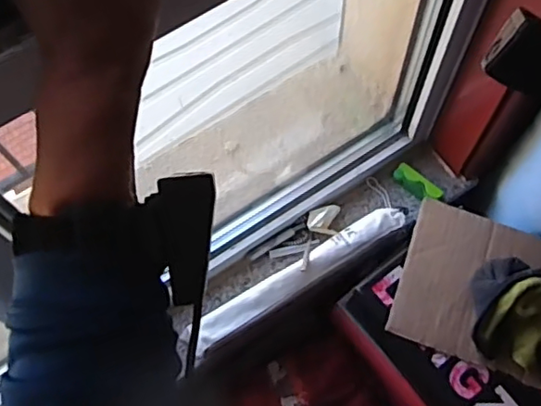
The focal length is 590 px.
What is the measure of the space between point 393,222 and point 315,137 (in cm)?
19.6

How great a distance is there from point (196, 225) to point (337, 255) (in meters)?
0.526

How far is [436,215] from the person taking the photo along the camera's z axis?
0.781m

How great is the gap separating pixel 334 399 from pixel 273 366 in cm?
11.3

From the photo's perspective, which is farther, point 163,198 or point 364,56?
point 364,56

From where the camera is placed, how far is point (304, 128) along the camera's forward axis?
37.86 inches

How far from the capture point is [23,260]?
0.297 metres

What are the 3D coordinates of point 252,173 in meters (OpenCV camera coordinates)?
(-0.028, -0.045, 0.899)

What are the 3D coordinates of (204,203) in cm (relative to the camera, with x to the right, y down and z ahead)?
(-3.6, 0.0, 32.3)

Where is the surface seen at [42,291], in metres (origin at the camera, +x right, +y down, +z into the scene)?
(-0.114, 0.044, 0.291)

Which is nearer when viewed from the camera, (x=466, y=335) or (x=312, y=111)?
(x=466, y=335)

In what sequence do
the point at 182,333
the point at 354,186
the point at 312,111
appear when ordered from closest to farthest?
the point at 182,333, the point at 354,186, the point at 312,111

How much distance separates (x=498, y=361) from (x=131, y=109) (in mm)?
582

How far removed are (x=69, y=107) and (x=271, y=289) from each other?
0.549m

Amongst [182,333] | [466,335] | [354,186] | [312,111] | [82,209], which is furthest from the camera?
[312,111]

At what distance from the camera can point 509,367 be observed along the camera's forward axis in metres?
0.709

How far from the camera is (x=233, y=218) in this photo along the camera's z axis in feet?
2.870

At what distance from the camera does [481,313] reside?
2.329 ft

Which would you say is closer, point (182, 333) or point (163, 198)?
point (163, 198)

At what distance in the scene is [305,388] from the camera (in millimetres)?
933

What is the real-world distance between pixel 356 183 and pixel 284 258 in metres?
0.158

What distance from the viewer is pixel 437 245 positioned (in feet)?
2.502

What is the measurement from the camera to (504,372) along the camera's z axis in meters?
0.712
